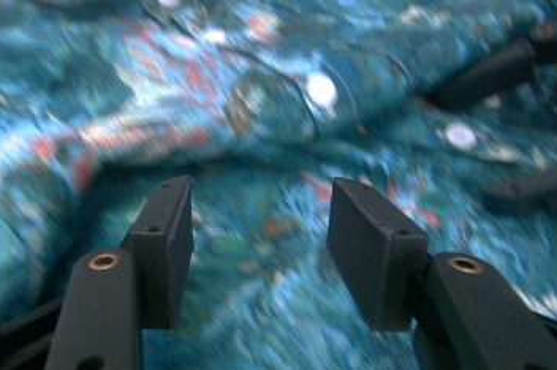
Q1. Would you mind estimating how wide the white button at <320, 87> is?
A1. 0.013 metres

